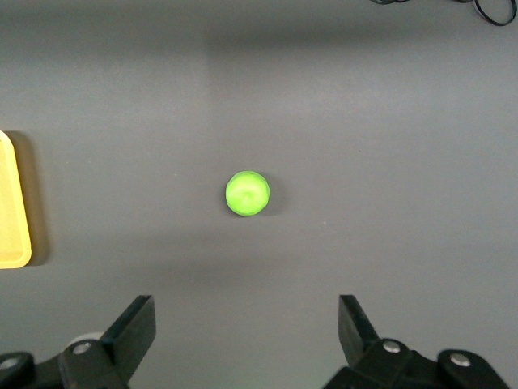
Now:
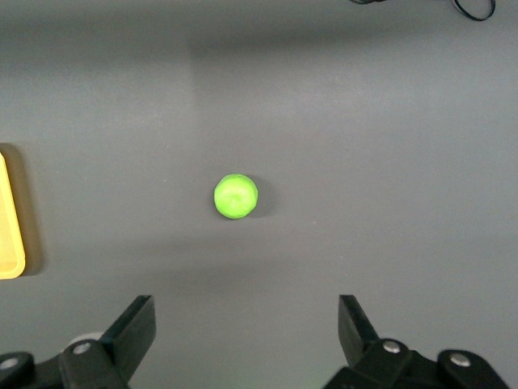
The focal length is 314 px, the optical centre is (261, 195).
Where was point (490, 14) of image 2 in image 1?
[511, 20]
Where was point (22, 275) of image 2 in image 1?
[27, 265]
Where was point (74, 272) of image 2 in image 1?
[79, 264]
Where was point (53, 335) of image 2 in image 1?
[56, 326]
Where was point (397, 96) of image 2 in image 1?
[413, 98]
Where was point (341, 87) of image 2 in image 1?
[357, 88]
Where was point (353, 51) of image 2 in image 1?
[371, 51]
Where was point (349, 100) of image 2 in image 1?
[365, 101]
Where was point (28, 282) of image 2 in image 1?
[33, 272]
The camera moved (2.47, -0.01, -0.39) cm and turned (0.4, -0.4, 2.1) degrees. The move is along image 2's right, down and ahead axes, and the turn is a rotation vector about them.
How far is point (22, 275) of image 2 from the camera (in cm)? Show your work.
In image 1: (27, 265)
Lens distortion: small
With the camera's turn undone = (27, 265) rotated by (-0.4, 0.4, -2.1) degrees = (33, 275)
Disparity in x = 33 - 22 = 11 px
Pixels from centre = 33 - 261 = -228 px
Depth = (focal length · move right - pixels from centre · move ahead) / disparity = (314 · 2.47 - (-228) · (-0.39)) / 11 = (775.58 - 88.92) / 11 = 686.66 / 11 = 62.4 cm
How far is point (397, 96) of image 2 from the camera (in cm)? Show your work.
In image 1: (413, 98)
Lens distortion: small
With the camera's turn undone = (413, 98) rotated by (-0.4, 0.4, -2.1) degrees = (412, 95)
Disparity in x = 412 - 397 = 15 px
Pixels from centre = 412 - 261 = 151 px
Depth = (focal length · move right - pixels from centre · move ahead) / disparity = (314 · 2.47 - 151 · (-0.39)) / 15 = (775.58 - (-58.89)) / 15 = 834.47 / 15 = 55.6 cm
